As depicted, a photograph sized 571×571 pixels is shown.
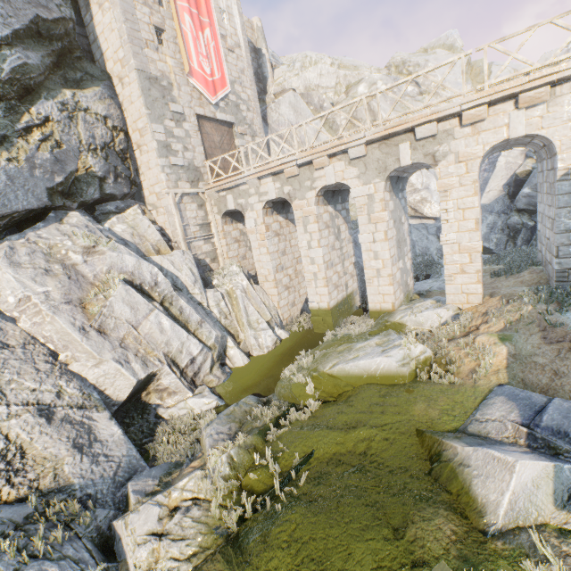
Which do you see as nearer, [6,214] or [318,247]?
[6,214]

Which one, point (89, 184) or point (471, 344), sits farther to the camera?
point (89, 184)

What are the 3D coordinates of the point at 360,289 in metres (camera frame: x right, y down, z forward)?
(4.73, 0.25, 17.91)

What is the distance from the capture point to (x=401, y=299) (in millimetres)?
12773

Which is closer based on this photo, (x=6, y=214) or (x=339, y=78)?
(x=6, y=214)

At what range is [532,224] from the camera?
58.7ft

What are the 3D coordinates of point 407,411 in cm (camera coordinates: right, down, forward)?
(276, 286, 648)

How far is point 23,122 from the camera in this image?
988 centimetres

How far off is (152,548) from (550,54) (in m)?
38.5

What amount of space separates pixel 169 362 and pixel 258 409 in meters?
3.88

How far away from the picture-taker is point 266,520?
5.16 meters

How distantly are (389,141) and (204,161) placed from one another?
10181 mm

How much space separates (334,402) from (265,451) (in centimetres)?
218

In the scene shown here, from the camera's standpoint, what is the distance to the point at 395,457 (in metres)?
5.57

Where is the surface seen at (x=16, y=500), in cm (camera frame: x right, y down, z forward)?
(-583, 467, 619)

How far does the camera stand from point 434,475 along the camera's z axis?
4.89 m

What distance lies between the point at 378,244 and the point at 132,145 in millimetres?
13044

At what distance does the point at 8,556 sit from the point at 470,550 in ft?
23.9

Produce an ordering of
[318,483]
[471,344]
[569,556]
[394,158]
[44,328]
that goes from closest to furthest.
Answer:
[569,556], [318,483], [471,344], [44,328], [394,158]

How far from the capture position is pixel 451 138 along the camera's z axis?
9.33 meters

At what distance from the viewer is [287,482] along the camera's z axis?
5.92 m

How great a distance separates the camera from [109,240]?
1070 cm

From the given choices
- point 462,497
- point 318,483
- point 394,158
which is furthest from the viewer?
point 394,158
